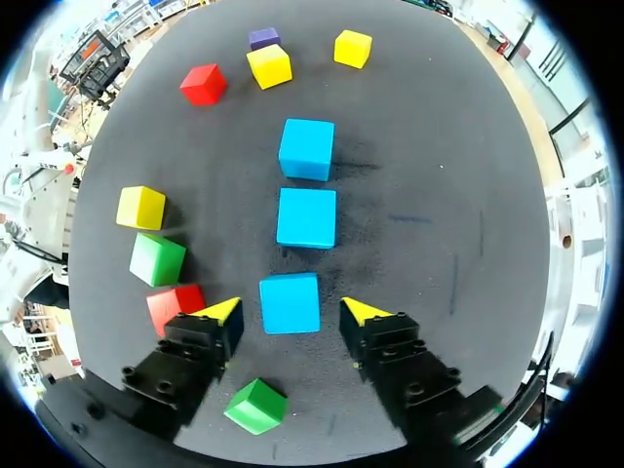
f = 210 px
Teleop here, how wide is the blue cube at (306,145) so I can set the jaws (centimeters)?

Close to 3.0 centimeters.

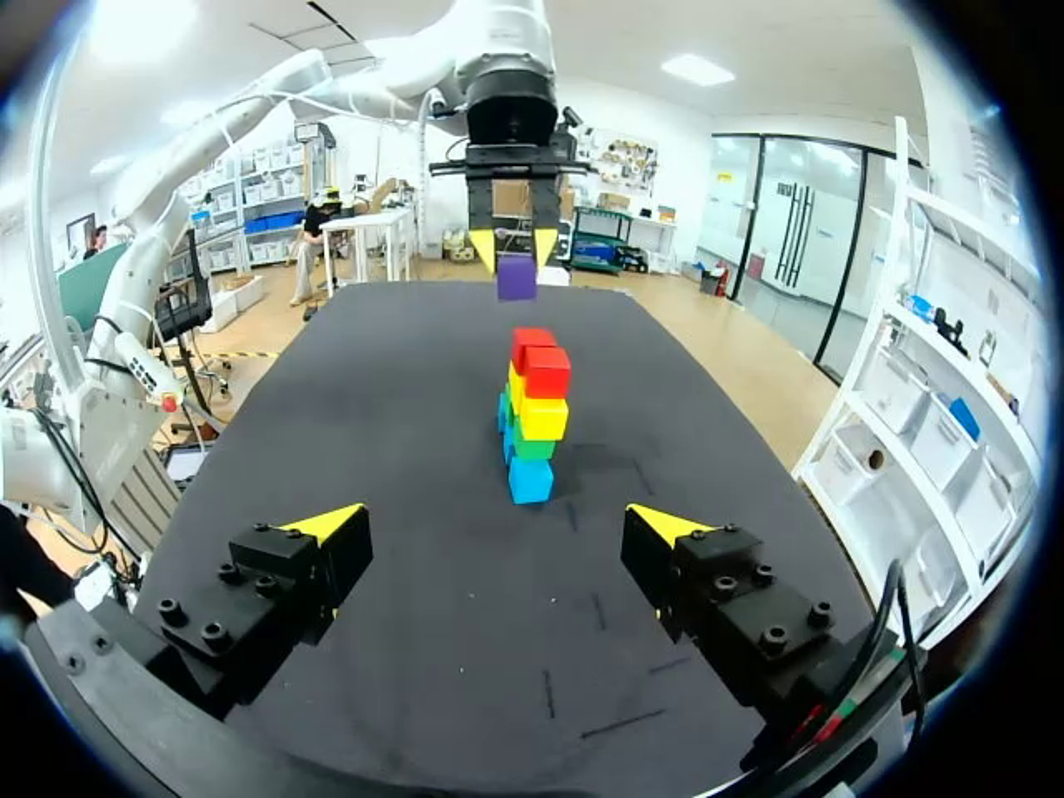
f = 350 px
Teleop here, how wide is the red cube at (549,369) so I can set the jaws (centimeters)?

Close to 3.1 centimeters.

